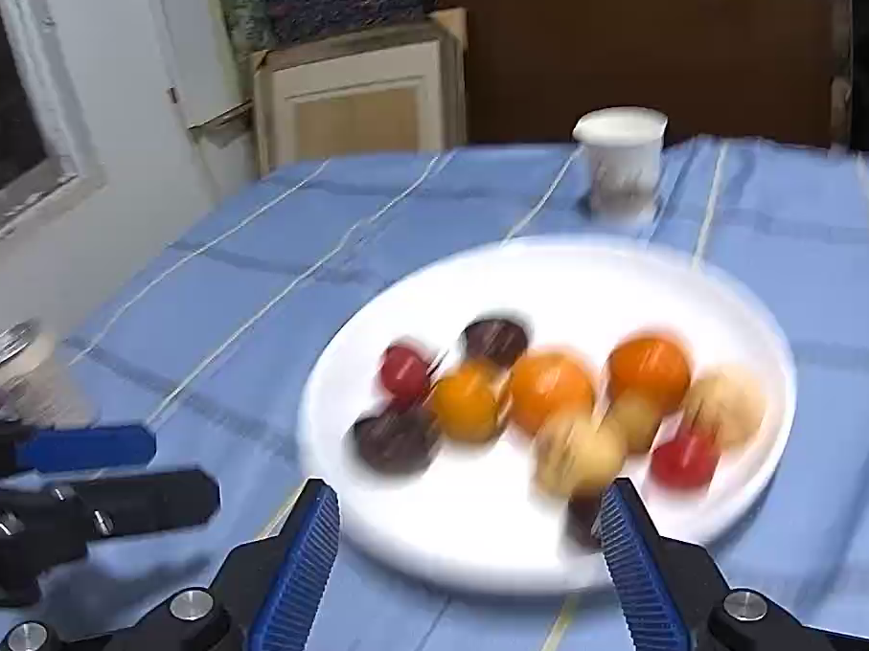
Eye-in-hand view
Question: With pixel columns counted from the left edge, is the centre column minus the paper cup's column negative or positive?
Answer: Negative

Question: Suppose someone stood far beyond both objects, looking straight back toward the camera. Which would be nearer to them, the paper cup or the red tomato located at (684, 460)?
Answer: The paper cup

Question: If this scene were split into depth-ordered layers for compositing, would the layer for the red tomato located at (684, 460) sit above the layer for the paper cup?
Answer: Yes

